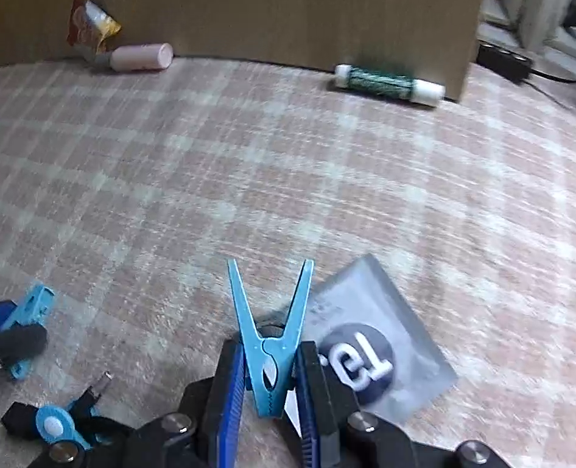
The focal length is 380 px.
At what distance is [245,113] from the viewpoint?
0.648ft

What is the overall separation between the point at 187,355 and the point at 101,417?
4.8 centimetres

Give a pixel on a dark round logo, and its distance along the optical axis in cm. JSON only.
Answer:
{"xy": [375, 341], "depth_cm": 13.7}

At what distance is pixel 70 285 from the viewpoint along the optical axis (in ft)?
0.527

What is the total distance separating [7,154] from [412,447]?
0.294 metres

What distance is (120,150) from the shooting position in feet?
0.643

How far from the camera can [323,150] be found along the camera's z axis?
0.592 feet

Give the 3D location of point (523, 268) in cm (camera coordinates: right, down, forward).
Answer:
(10.6, 1.4, 14.4)

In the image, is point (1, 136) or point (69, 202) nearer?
point (69, 202)

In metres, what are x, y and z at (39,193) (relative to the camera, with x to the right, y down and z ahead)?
(-0.150, -0.027, 0.191)

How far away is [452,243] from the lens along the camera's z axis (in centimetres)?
15.2

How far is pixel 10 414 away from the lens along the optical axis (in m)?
0.118

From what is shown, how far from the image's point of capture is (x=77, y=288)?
16.0cm

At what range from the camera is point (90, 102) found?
8.76 inches

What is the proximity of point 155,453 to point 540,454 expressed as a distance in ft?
0.476

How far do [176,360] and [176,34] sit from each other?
192 millimetres

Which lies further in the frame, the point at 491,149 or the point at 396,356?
the point at 491,149

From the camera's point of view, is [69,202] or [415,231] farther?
[69,202]
